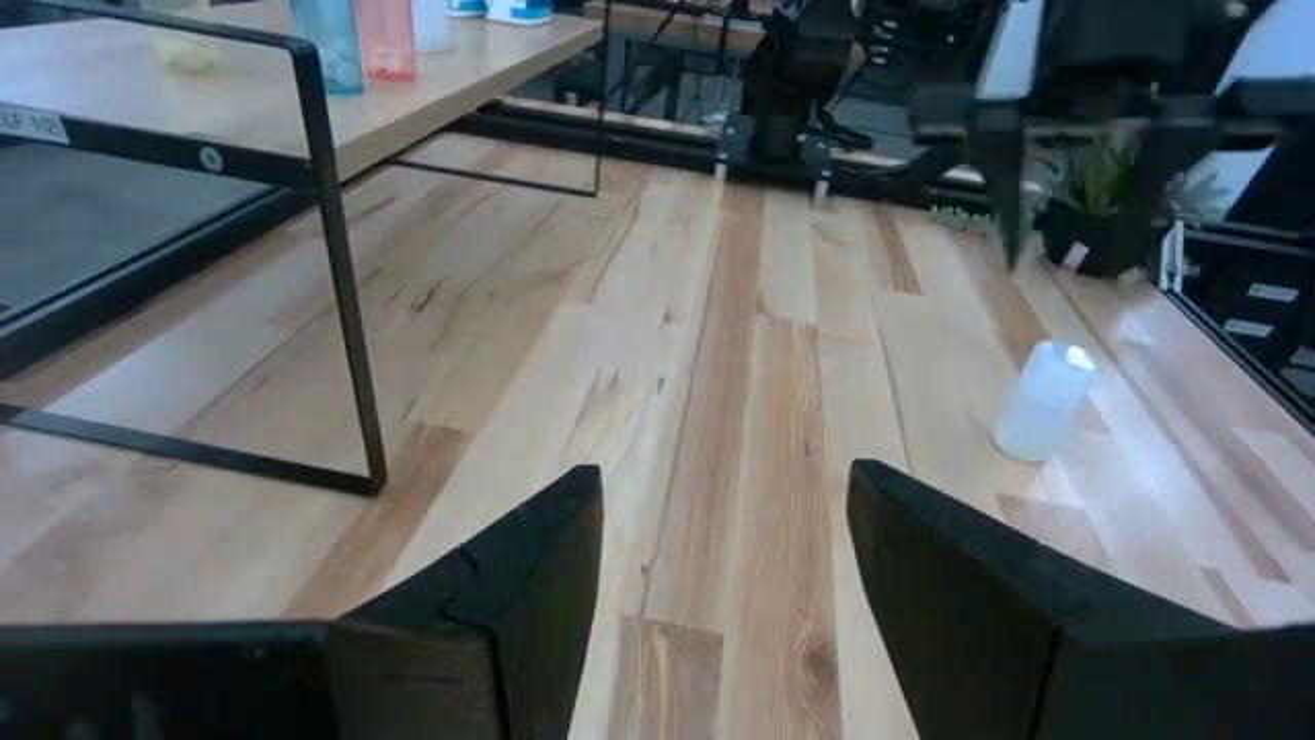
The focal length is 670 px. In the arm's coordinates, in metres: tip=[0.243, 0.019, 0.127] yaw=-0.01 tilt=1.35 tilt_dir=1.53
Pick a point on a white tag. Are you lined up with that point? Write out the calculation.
White tag: pixel (33, 124)
Spot straight below the gripper: below the image
Error right in the image ≈ -0.216 m
Error up in the image ≈ 0.144 m
Image right, in the arm's axes = (cos(yaw), sin(yaw)) = (cos(-0.01), sin(-0.01)) = (1.000, -0.010)
Image up, in the arm's axes = (-sin(yaw), cos(yaw)) = (0.010, 1.000)
Move = error right × image right + error up × image up = -0.216 × (1.000, -0.010) + 0.144 × (0.010, 1.000) = (-0.215, 0.146) m
New position = tip + move = (0.243, 0.019) + (-0.215, 0.146) = (0.028, 0.165) m
Distance to move = √((-0.215)² + 0.146²) = 0.260 m
Lined up (within 0.02 m)? 0.260 ≥ 0.02, so no
